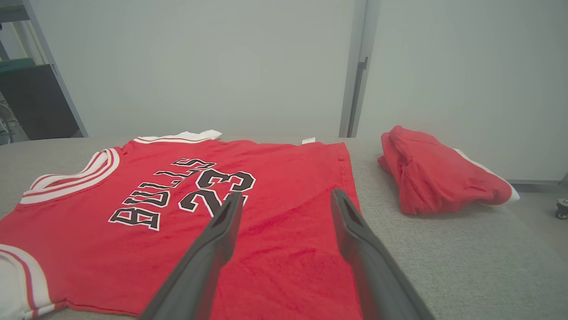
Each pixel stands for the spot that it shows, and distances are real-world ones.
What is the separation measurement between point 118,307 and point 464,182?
37.6cm

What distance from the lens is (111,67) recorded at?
69.1cm

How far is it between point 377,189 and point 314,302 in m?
0.183

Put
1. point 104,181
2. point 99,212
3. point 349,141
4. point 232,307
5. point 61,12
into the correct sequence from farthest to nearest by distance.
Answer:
point 61,12 > point 349,141 > point 104,181 > point 99,212 > point 232,307

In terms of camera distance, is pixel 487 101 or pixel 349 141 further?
pixel 487 101

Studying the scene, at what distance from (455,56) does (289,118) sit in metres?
0.534

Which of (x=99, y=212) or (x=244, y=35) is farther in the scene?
(x=244, y=35)

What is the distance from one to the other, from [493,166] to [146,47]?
4.251ft

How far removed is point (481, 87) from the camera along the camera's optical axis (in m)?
0.674

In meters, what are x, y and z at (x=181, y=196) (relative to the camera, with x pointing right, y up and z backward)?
(-0.128, -0.023, -0.275)

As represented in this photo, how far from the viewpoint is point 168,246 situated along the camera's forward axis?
21.4 centimetres

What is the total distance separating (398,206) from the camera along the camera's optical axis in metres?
0.272

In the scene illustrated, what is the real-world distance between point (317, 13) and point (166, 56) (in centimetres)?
46.9

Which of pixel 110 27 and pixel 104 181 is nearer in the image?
pixel 104 181

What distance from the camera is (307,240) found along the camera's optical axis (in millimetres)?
221

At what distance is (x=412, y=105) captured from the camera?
71.7 cm

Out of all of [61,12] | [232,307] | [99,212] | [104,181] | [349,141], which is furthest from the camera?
[61,12]

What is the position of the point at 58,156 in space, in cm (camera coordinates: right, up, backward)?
(-40.6, 3.9, -38.3)

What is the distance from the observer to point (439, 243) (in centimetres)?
22.7

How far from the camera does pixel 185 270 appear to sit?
64mm

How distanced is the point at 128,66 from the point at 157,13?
7.67 inches

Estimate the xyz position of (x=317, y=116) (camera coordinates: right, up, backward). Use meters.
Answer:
(0.119, 0.212, -0.753)

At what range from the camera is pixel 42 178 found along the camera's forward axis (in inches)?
10.82
